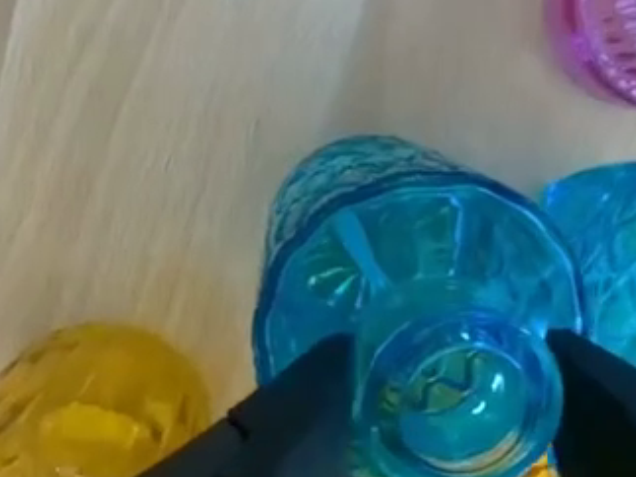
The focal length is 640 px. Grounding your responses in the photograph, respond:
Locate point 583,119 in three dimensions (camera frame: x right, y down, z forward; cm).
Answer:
(8.0, -3.6, 18.6)

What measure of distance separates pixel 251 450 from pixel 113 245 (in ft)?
0.43

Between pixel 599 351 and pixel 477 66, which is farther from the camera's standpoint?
pixel 477 66

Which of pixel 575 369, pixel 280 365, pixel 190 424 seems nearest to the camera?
pixel 575 369

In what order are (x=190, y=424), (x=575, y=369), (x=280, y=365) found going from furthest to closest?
(x=190, y=424) > (x=280, y=365) > (x=575, y=369)

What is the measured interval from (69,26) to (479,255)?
5.08 inches

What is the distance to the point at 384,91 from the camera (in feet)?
0.60

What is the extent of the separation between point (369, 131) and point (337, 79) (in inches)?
0.65

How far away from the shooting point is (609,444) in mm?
74

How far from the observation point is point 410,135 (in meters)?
0.18

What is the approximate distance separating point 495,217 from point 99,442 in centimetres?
9.5

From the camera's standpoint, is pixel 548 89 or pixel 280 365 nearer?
pixel 280 365

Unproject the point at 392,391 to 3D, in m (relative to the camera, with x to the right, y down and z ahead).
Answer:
(0.011, 0.021, 0.089)

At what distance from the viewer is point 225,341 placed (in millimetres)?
196

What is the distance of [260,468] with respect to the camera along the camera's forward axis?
0.06 metres

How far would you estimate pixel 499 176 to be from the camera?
0.19m

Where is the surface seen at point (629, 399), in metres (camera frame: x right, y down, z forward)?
(0.038, 0.020, 0.074)

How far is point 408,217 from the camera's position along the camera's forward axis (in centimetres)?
10.1

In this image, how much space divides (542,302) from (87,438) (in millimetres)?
98

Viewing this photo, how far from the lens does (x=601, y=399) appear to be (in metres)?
0.08

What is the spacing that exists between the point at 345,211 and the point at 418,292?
0.02 m

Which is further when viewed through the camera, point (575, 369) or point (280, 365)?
point (280, 365)

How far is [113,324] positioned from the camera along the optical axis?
0.19m
